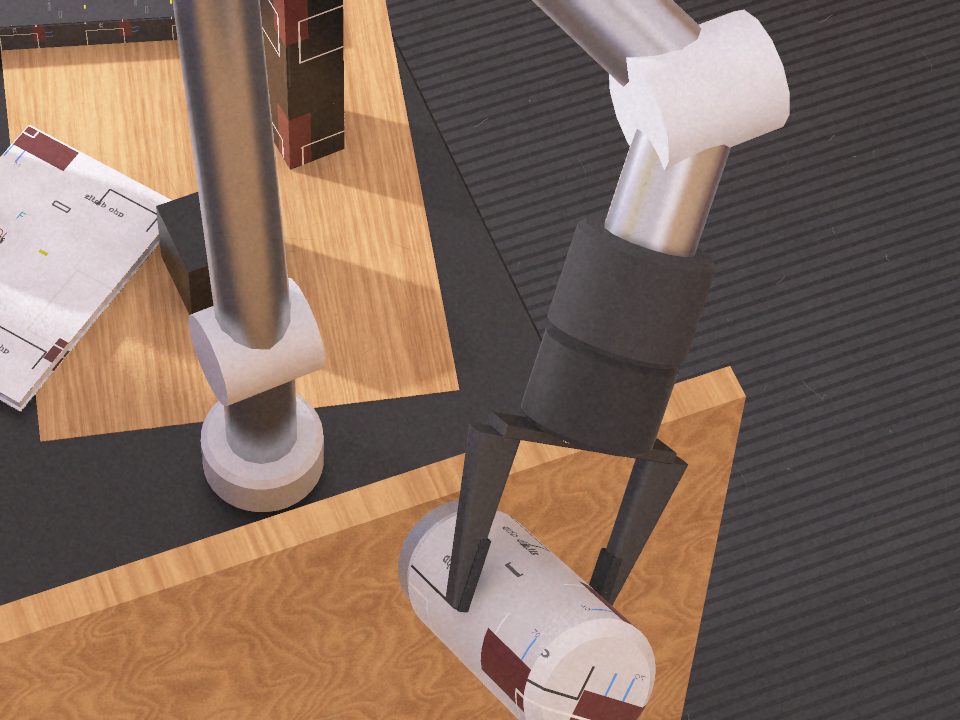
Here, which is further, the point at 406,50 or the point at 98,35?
the point at 406,50

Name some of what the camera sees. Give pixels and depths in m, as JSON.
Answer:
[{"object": "book", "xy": [62, 253], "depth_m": 1.891}]

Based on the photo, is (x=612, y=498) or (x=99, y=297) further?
(x=99, y=297)

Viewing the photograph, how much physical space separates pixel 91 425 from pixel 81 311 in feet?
0.255

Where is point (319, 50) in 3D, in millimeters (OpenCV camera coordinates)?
(-99, -191, 1857)

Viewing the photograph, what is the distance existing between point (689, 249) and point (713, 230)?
141.1 centimetres

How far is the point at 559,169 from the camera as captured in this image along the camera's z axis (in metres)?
2.767

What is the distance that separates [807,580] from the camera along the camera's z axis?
2.543m

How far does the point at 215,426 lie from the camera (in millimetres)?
1798

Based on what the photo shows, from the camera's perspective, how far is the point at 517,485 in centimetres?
154.6

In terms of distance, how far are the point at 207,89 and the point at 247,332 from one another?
19.5 centimetres

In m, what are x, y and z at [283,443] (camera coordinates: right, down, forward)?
(-0.116, 0.049, 1.776)

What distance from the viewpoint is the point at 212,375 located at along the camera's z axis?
1708mm

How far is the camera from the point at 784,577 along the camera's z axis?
2.543 m

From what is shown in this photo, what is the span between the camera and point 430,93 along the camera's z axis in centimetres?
281.0

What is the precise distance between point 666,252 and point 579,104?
4.908 ft

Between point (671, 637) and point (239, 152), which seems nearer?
point (239, 152)

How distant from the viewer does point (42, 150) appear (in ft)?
6.345
